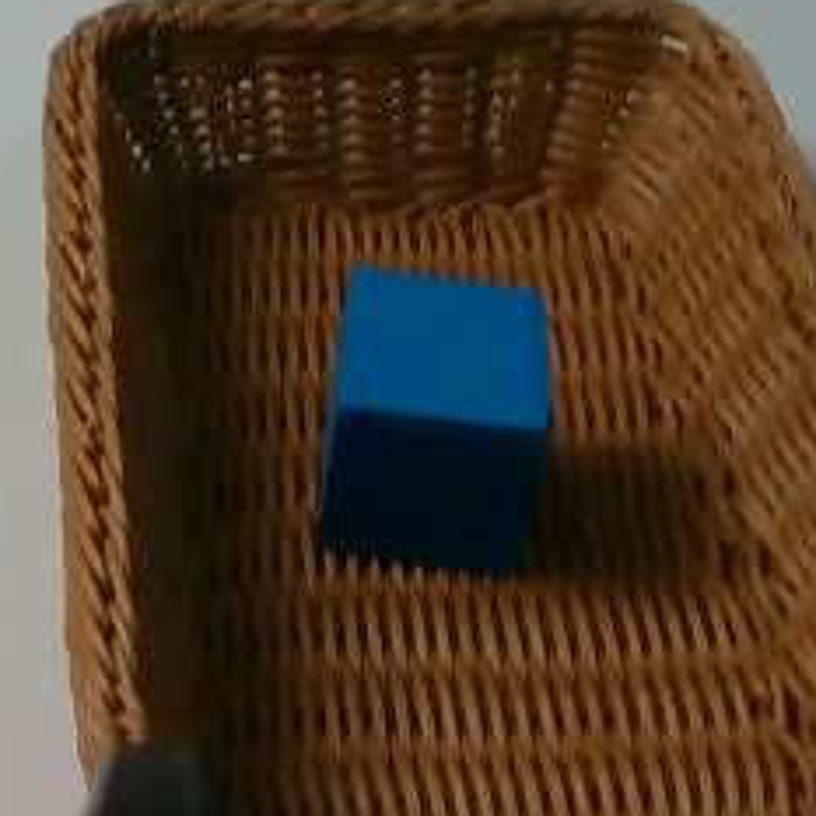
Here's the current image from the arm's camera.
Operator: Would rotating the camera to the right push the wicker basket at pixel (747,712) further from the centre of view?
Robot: No.
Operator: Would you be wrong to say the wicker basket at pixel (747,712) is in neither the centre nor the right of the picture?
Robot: Yes.
